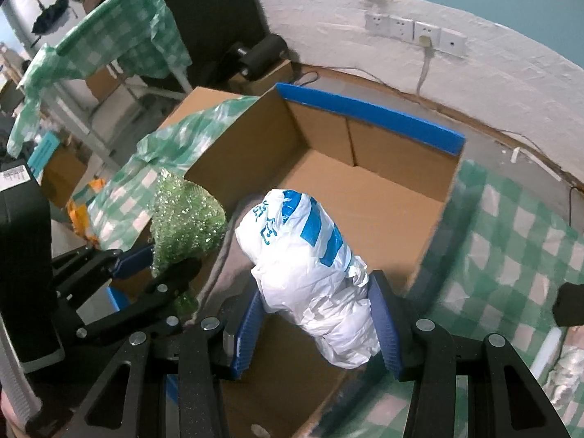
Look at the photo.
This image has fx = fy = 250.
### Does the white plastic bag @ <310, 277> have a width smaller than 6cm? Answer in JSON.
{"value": true}

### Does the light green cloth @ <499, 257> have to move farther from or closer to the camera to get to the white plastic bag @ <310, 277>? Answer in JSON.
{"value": "closer"}

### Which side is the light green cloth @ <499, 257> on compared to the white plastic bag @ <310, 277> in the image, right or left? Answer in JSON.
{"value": "right"}

